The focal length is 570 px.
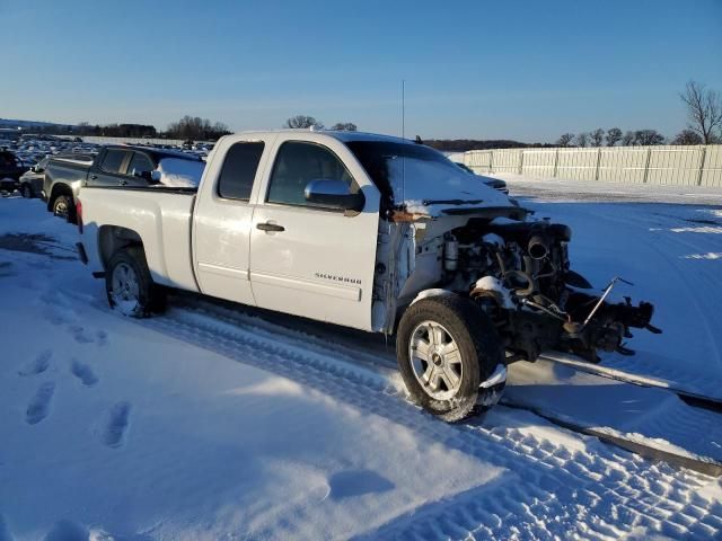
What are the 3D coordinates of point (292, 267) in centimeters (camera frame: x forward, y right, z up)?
(455, -54, 2)

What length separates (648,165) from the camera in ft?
128

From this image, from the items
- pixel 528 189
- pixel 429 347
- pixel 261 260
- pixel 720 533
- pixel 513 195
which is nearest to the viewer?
pixel 720 533

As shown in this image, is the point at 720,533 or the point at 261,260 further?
the point at 261,260

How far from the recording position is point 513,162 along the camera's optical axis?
49344 millimetres

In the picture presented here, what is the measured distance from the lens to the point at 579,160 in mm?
43344

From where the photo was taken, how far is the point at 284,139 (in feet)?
15.8

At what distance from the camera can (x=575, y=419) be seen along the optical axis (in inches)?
153

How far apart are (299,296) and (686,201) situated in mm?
23138

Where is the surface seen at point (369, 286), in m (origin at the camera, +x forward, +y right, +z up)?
(4.13, 0.06, -0.12)

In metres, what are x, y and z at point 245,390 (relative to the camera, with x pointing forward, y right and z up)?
(4.09, -0.83, -0.86)

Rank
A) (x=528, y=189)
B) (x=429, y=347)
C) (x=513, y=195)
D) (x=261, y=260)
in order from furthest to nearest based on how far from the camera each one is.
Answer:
(x=528, y=189)
(x=513, y=195)
(x=261, y=260)
(x=429, y=347)

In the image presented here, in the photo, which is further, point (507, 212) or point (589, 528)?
point (507, 212)

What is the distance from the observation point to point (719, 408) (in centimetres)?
411

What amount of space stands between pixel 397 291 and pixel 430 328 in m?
0.38

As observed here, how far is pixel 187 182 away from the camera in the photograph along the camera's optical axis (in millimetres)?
7176

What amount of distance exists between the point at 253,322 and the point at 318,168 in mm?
2018

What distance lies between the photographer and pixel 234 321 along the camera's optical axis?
5906mm

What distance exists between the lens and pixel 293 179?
470cm

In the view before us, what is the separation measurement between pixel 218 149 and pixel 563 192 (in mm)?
25291

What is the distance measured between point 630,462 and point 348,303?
2.11m

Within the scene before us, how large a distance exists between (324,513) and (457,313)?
5.06 ft
